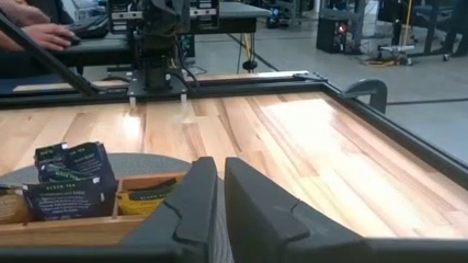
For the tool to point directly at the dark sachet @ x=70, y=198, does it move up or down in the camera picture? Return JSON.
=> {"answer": "down"}
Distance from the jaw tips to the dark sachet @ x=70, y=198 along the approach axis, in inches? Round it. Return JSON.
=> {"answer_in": 7}
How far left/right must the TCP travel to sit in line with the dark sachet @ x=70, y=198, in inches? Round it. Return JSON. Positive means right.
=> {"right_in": -5}
